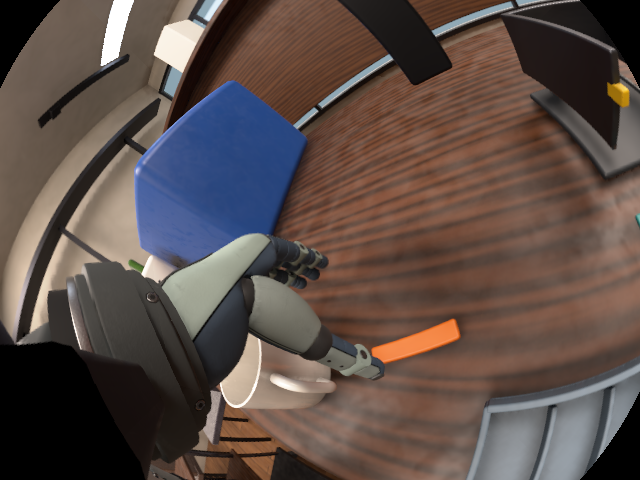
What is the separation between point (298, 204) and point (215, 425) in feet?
4.916

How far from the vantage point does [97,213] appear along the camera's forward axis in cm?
149.0

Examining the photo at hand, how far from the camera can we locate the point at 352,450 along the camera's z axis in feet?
0.469

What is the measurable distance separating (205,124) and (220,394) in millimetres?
1476

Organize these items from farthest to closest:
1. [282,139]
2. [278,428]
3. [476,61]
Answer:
[282,139] → [476,61] → [278,428]

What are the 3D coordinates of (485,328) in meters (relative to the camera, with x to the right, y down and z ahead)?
(0.140, 0.075, 0.132)

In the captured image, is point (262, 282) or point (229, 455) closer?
point (262, 282)

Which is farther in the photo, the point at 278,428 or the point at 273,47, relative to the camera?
the point at 273,47

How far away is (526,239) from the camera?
0.432ft

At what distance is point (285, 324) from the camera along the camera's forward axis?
76 millimetres

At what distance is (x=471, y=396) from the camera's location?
10.9 cm

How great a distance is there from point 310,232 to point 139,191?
40.6cm

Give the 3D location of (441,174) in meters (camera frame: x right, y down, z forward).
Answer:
(0.162, -0.087, 0.244)

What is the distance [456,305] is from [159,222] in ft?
2.139

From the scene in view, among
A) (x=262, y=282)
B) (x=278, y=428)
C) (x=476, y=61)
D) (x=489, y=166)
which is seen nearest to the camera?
(x=262, y=282)

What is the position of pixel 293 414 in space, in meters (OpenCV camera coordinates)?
(-0.036, 0.235, 0.218)

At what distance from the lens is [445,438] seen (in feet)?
0.326

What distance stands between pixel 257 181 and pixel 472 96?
51.2 centimetres

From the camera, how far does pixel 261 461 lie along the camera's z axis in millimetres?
1027

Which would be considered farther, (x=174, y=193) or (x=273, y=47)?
(x=273, y=47)

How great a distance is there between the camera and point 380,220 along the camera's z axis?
291 millimetres

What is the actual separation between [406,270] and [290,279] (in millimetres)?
129

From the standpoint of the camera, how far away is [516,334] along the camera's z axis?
108 millimetres
